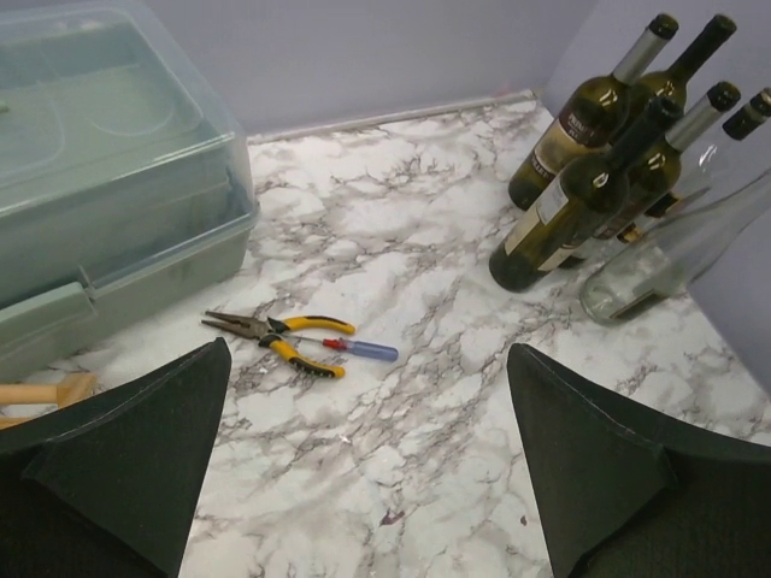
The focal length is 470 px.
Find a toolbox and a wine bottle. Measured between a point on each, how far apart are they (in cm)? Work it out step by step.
Toolbox: at (129, 207), depth ≈ 35.9 cm
Wine bottle: at (678, 252), depth ≈ 53.9 cm
Gap in the image plane ≈ 53.2 cm
Depth gap = 53.9 - 35.9 = 18.0 cm
Straight-line distance = √(gap in the image plane² + depth gap²) = √(53.2² + 18.0²) = 56.2 cm
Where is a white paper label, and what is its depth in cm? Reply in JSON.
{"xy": [552, 199], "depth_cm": 50.6}
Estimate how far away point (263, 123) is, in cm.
64.4
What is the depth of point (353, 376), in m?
0.53
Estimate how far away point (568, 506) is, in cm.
10.2
